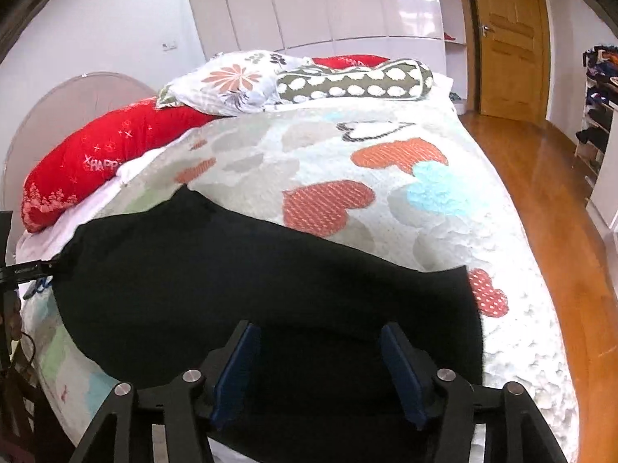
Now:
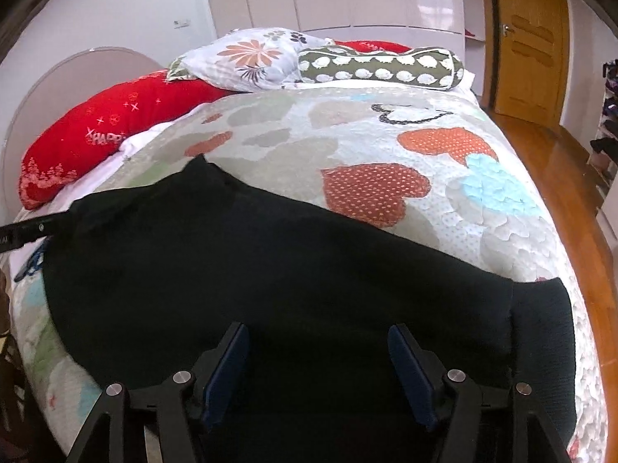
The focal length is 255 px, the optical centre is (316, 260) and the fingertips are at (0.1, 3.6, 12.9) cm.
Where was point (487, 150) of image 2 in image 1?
[438, 156]
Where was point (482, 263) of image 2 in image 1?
[412, 260]
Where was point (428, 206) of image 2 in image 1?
[369, 215]
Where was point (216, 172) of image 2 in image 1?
[197, 199]
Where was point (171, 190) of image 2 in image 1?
[160, 216]
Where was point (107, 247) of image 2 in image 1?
[110, 266]
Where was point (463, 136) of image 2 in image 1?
[415, 146]
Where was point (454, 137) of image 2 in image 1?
[406, 148]
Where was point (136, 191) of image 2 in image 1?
[132, 217]
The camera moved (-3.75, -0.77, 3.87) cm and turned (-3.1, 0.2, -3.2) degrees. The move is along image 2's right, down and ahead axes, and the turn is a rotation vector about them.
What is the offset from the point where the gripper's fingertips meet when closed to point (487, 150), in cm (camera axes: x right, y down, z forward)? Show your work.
Match in image 1: (438, 156)
Lens distortion: too large to triangulate
Estimated depth ≈ 21.4 cm
Right of the camera ≈ 18.9 cm
Down from the camera ≈ -12.2 cm
Offset = (right, down, depth) - fingertips = (18.9, -12.2, 21.4) - (0.1, 3.6, 12.9) = (18.8, -15.8, 8.5) cm
Between the fingers? no
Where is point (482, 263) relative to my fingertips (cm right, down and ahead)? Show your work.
Match in image 1: (412, 260)
Lens distortion: too large to triangulate
Estimated depth ≈ 14.2 cm
Right of the camera ≈ 10.9 cm
Down from the camera ≈ 0.2 cm
Offset = (right, down, depth) - fingertips = (10.9, 0.2, 14.2) - (0.1, 3.6, 12.9) = (10.8, -3.4, 1.3) cm
Between the fingers? no
